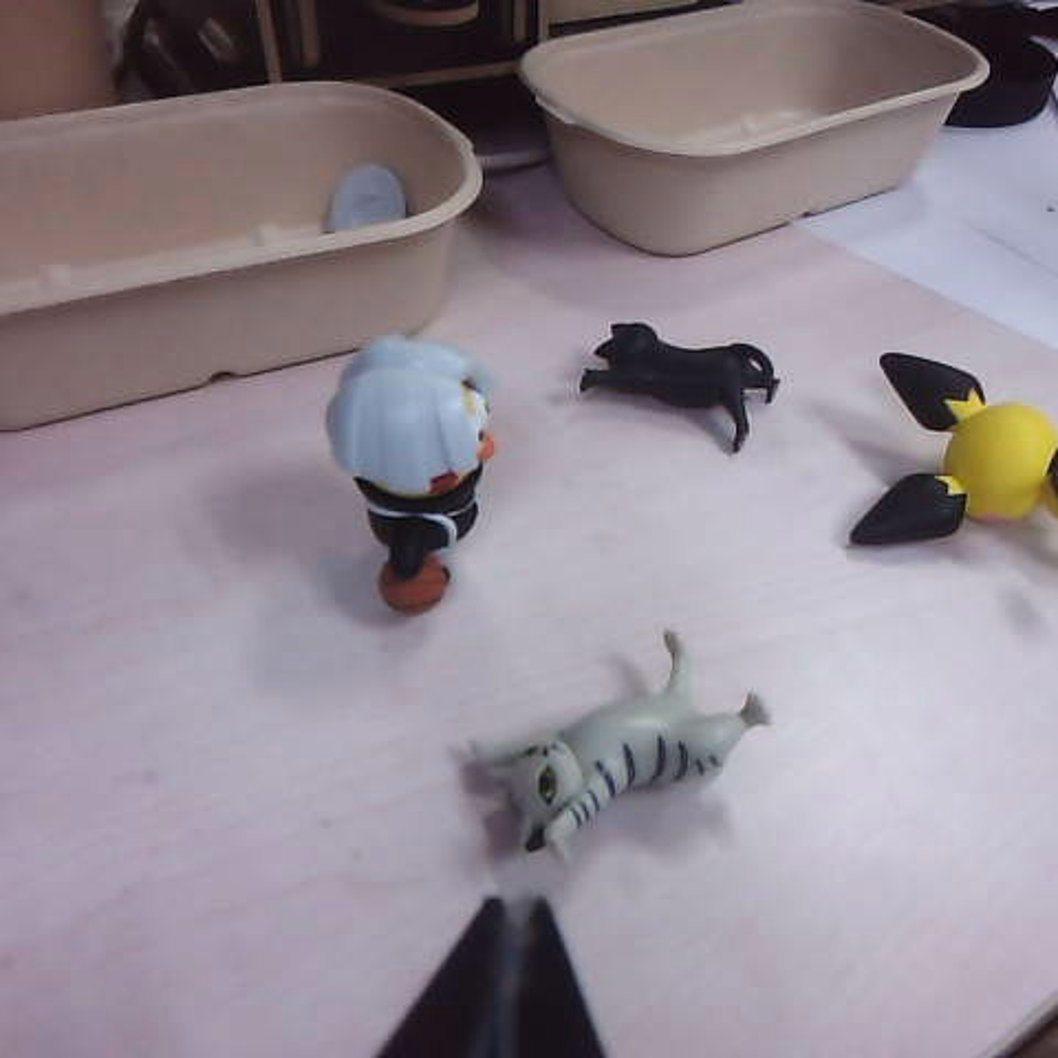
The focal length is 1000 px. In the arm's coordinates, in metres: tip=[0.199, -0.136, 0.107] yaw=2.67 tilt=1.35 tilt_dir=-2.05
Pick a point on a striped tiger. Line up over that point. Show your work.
Striped tiger: at (622, 768)
Spot straight below the gripper: below the image
Gap right in the image: about 0.013 m
Gap up in the image: about 0.072 m
Image right, in the arm's axes = (cos(yaw), sin(yaw)) = (cos(2.67), sin(2.67)) = (-0.891, 0.454)
Image up, in the arm's axes = (-sin(yaw), cos(yaw)) = (-0.454, -0.891)
Move = gap right * image right + gap up * image up = 0.013 * (-0.891, 0.454) + 0.072 * (-0.454, -0.891) = (-0.044, -0.058) m
Goal = tip + move = (0.199, -0.136) + (-0.044, -0.058) = (0.155, -0.194) m
Length of the move = sqrt((-0.044)^2 + (-0.058)^2) = 0.073 m
Lined up before moving (within 0.02 m)? 0.073 >= 0.02, so no
